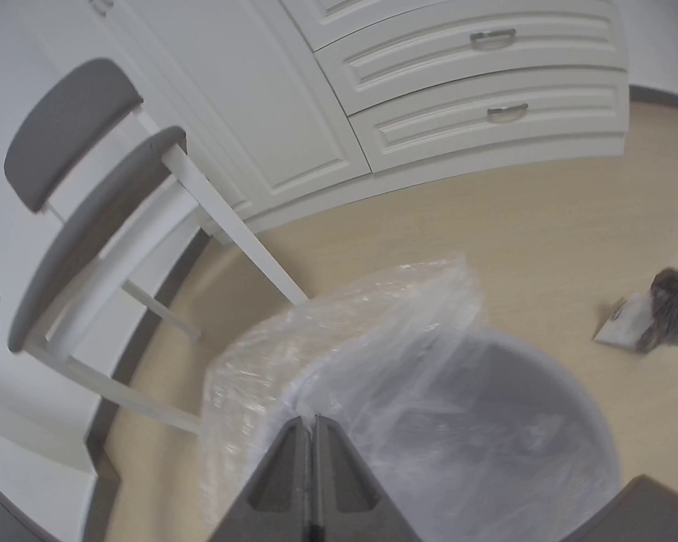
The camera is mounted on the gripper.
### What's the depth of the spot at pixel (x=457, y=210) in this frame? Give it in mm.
It's roughly 563 millimetres from the lens.

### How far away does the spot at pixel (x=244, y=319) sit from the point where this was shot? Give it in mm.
About 636 millimetres.

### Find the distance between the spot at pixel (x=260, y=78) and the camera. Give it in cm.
Maybe 51.2 centimetres.

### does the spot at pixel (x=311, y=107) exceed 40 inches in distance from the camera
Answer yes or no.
no

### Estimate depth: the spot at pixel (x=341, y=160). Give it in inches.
Its depth is about 26.9 inches.

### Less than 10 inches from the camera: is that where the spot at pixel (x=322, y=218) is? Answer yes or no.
no

